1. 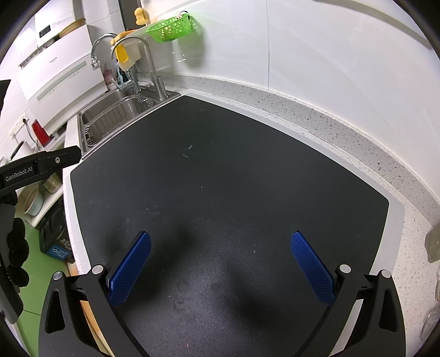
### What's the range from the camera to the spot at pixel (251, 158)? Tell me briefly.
The spot at pixel (251, 158) sits about 11.7 inches away.

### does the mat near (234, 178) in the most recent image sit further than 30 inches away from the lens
No

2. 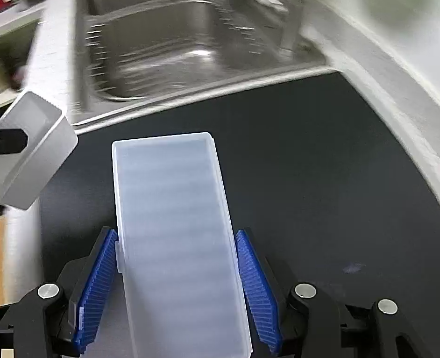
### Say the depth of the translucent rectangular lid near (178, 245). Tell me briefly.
4.6 inches from the camera.

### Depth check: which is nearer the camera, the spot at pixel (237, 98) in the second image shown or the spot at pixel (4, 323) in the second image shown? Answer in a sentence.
The spot at pixel (4, 323) in the second image shown is closest.

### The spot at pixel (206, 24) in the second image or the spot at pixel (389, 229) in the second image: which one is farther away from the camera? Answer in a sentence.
The spot at pixel (206, 24) in the second image is more distant.

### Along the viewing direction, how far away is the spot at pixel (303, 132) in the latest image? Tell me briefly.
13.1 inches.

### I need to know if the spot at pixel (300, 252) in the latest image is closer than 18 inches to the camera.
Yes

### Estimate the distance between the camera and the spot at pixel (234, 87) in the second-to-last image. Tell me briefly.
Roughly 15.9 inches from the viewpoint.

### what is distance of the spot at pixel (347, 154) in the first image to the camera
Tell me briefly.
Close to 11.1 inches.

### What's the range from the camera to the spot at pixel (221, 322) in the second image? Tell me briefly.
About 4.3 inches from the camera.

